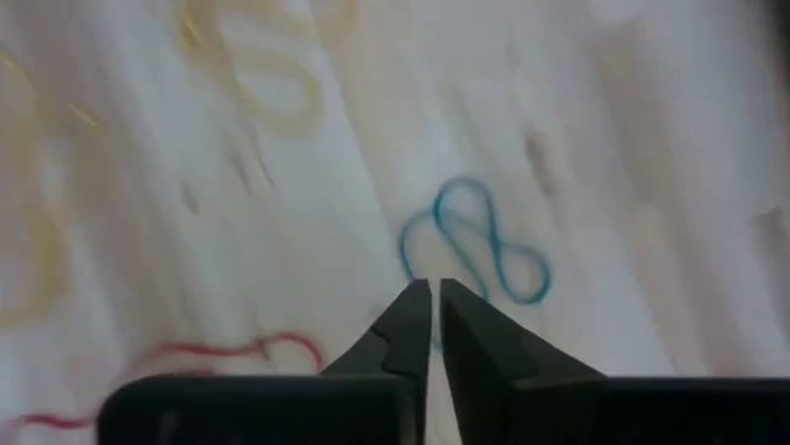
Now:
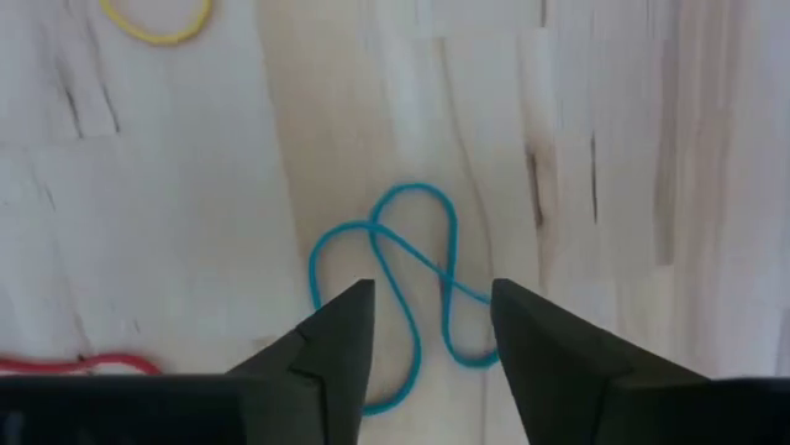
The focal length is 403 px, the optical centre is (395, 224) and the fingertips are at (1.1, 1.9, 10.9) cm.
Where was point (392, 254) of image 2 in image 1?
[452, 229]
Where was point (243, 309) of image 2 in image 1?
[359, 286]
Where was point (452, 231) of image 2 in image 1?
[490, 209]
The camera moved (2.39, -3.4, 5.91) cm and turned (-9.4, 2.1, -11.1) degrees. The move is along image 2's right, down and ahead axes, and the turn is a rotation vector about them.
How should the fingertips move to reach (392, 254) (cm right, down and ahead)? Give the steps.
Match in image 1: (452, 229)
Lens distortion: small
Without the rotation = (452, 229) rotated by (9.4, -2.1, 11.1) degrees = (442, 173)
Shift in y = 173 - 254 = -81 px
Pixels from centre = 173 - 224 = -51 px
Depth = (focal length × move down - pixels from centre × move ahead) / shift = (403 × (-3.4) - (-51) × 5.91) / (-81) = (-1370.2 - (-301.41)) / (-81) = -1068.79 / (-81) = 13.2 cm
Right of the camera = (x - centre x) × depth / focal length = (392 - 395) × 13.2 / 403 = -0.1 cm
Down from the camera = (y - centre y) × depth / focal length = (254 - 224) × 13.2 / 403 = 1.0 cm
Offset = (right, down, depth) - fingertips = (-0.1, 1.0, 13.2) - (1.1, 1.9, 10.9) = (-1.2, -0.9, 2.3) cm
Is that point where the fingertips would close? no
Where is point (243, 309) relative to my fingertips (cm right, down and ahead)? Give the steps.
Match in image 1: (359, 286)
Lens distortion: small
Without the rotation = (359, 286) rotated by (9.4, -2.1, 11.1) degrees = (340, 210)
Shift in y = 210 - 309 = -99 px
Pixels from centre = 210 - 224 = -14 px
Depth = (focal length × move down - pixels from centre × move ahead) / shift = (403 × (-3.4) - (-14) × 5.91) / (-99) = (-1370.2 - (-82.74)) / (-99) = -1287.46 / (-99) = 13.0 cm
Right of the camera = (x - centre x) × depth / focal length = (243 - 395) × 13.0 / 403 = -4.9 cm
Down from the camera = (y - centre y) × depth / focal length = (309 - 224) × 13.0 / 403 = 2.7 cm
Offset = (right, down, depth) - fingertips = (-4.9, 2.7, 13.0) - (1.1, 1.9, 10.9) = (-6.0, 0.8, 2.1) cm
Is that point where the fingertips would close? no
